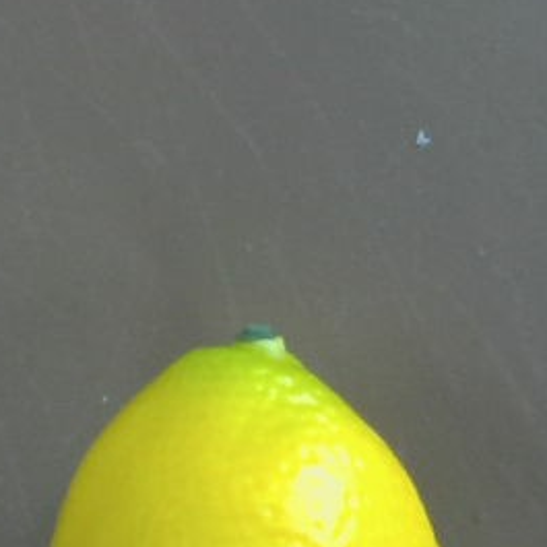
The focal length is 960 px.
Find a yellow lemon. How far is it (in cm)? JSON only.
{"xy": [244, 537], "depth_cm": 13.1}
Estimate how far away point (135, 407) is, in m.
0.155
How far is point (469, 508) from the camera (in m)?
0.185
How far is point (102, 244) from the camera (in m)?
0.194
